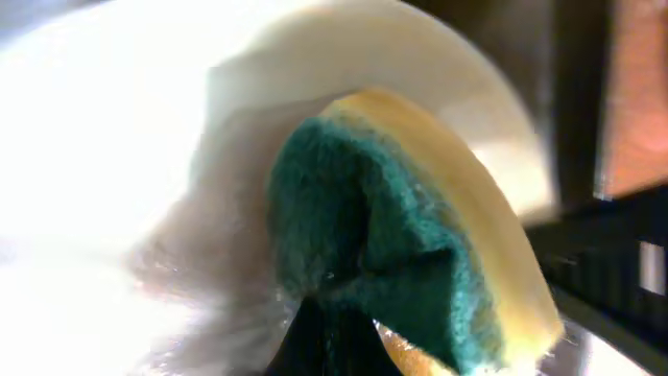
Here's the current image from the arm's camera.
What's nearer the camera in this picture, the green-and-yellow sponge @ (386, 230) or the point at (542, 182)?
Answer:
the green-and-yellow sponge @ (386, 230)
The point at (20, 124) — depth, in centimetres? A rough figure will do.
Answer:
7 centimetres
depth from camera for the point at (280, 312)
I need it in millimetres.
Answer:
98 millimetres
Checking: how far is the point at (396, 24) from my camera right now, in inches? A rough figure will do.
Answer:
4 inches
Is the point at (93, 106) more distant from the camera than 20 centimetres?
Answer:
nope
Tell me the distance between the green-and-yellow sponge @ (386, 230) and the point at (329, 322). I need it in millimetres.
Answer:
25 millimetres
